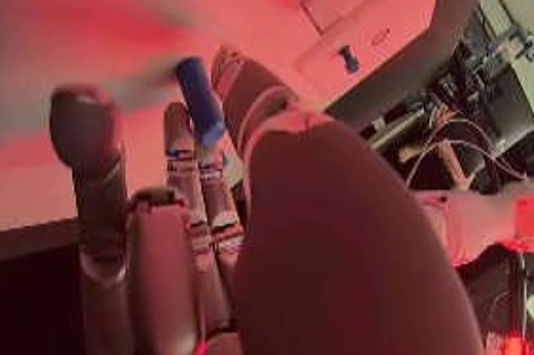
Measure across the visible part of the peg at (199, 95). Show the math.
Physical span ≈ 4.1 cm
Opposite edges: (187, 60), (215, 143)
Span in pixels = √((215 - 187)² + (143 - 60)²) = 88 px
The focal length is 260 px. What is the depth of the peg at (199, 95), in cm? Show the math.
Distance from the camera = focal length · physical span / span in pixels = 260 · 4.1 / 88 = 12.1 cm
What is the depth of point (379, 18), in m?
0.21
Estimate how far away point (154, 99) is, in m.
0.15
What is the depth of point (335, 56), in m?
0.23
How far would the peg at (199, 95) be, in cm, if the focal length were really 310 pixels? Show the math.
Distance from the camera = focal length · physical span / span in pixels = 310 · 4.1 / 88 = 14.4 cm
